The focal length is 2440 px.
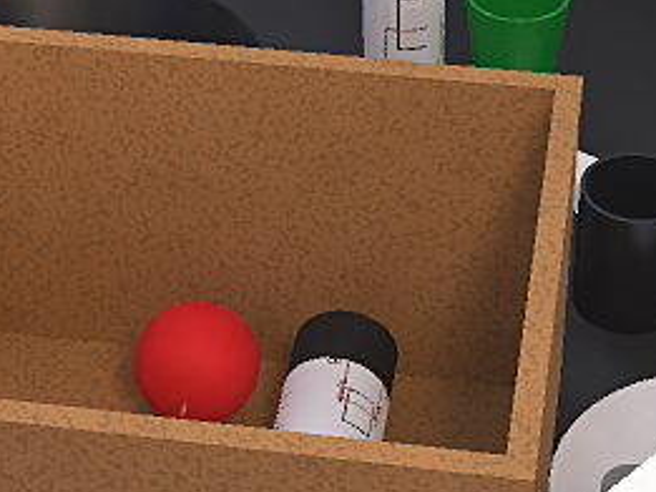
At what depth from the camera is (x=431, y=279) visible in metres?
1.384

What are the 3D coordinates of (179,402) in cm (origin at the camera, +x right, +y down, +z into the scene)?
(-8.3, 8.8, 136.5)

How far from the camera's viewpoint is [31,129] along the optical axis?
1358 mm

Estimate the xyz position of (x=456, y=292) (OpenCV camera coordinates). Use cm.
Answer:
(7.3, 2.6, 138.8)

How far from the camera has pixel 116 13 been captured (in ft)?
5.527

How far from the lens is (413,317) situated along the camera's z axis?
1.405 metres

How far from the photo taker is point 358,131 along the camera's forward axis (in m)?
1.324

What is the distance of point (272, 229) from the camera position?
1.378 meters

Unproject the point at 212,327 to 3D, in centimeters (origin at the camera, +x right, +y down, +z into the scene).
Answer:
(-6.4, 4.5, 136.3)

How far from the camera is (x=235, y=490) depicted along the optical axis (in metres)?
1.102

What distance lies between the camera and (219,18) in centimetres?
165.2

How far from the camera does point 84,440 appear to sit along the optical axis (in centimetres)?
109.6
